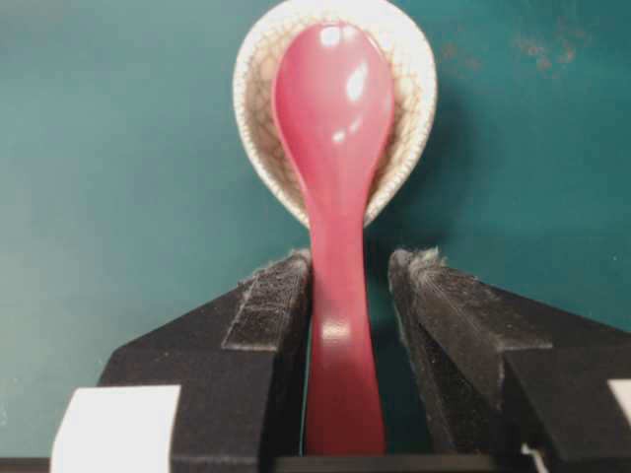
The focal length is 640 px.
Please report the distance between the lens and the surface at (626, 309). 18.9 cm.
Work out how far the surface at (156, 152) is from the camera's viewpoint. 21.8 cm.
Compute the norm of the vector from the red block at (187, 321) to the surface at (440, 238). I can't answer that: there isn't a red block in the photo.
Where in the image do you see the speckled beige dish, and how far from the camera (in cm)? (406, 88), 20.2 cm
